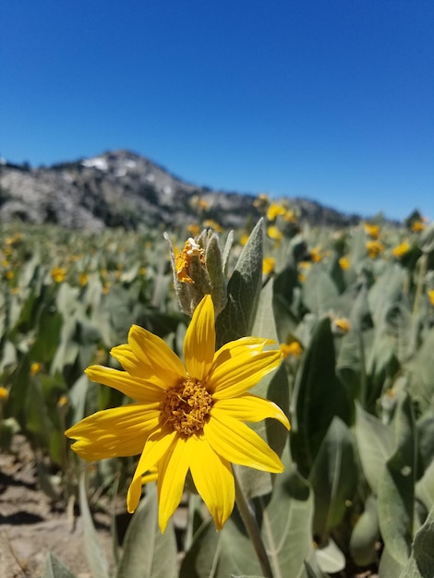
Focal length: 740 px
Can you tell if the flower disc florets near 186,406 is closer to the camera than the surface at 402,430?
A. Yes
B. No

A

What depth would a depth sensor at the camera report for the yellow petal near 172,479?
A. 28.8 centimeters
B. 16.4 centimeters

A

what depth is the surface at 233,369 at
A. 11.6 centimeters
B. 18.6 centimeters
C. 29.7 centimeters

C

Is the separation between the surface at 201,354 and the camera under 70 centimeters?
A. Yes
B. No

A

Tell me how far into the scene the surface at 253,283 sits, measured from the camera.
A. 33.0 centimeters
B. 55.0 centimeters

A

